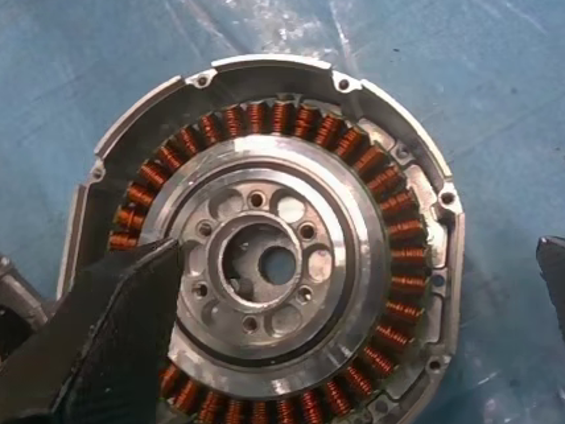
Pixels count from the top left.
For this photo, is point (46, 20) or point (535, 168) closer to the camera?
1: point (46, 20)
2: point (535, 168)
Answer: 2: point (535, 168)
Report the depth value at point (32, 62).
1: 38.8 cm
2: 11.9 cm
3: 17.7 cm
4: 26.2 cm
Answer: 3: 17.7 cm
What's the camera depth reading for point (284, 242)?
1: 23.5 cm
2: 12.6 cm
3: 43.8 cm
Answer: 2: 12.6 cm
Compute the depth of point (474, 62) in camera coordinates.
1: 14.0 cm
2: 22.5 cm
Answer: 1: 14.0 cm
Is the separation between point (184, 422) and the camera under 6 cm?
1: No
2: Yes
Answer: 1: No
